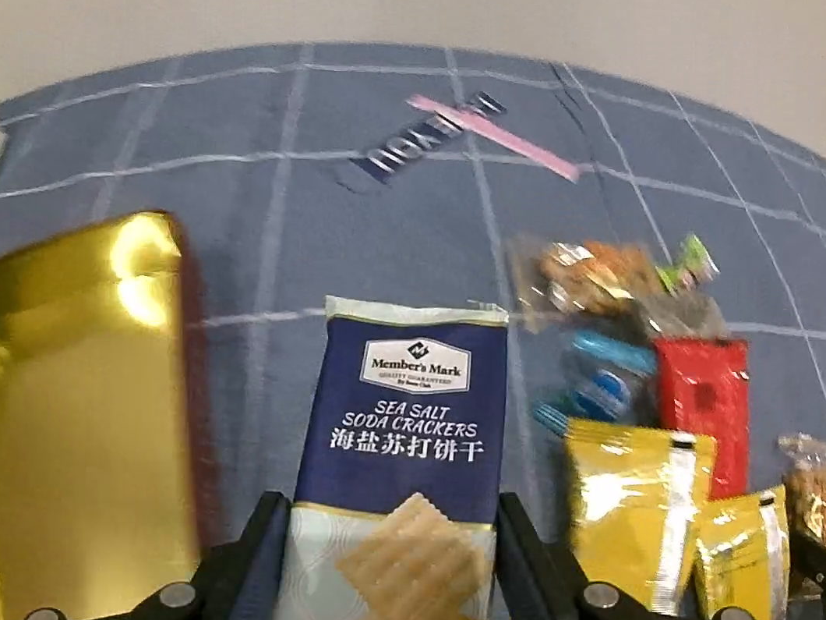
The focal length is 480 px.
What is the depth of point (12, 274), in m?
0.198
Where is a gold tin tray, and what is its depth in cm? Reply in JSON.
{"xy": [52, 470], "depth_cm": 19.1}
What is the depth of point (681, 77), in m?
0.365
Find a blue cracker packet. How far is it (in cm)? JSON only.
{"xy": [386, 586], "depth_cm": 9.8}
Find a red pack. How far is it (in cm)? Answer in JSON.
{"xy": [701, 375], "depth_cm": 19.1}
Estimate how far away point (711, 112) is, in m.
0.376
